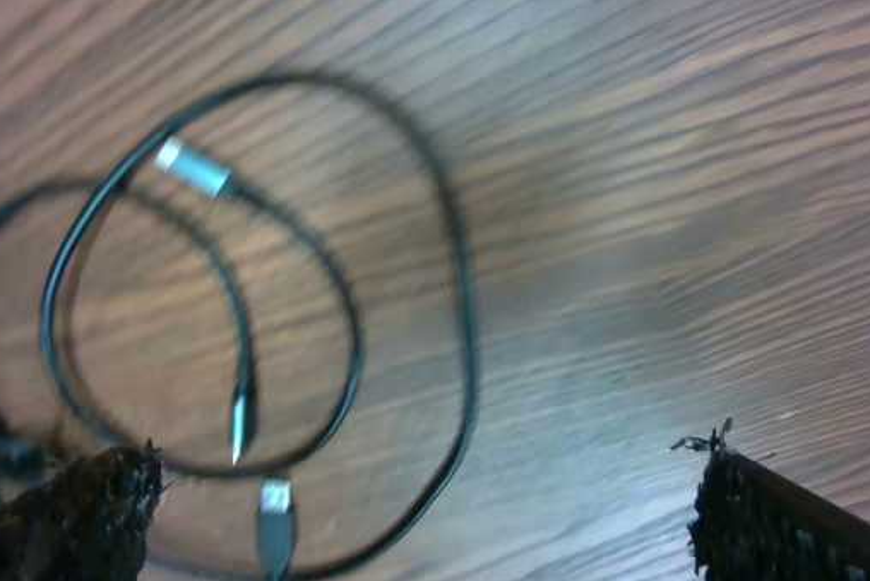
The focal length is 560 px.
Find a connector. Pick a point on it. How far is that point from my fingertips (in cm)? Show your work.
Where the fingertips would meet: at (432, 477), depth ≈ 9.5 cm
Connector: at (189, 165), depth ≈ 21.1 cm
Forward = object depth - fingertip depth = 21.1 - 9.5 = 11.6 cm
Right of the fingertips ≈ -9.3 cm
Down from the fingertips ≈ -7.6 cm
Distance = sqrt(forward^2 + right^2 + down^2) = sqrt(11.6^2 + (-9.3)^2 + (-7.6)^2) = 16.7 cm
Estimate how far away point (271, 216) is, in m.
0.22
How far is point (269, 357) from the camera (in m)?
0.23
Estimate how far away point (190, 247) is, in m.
0.22
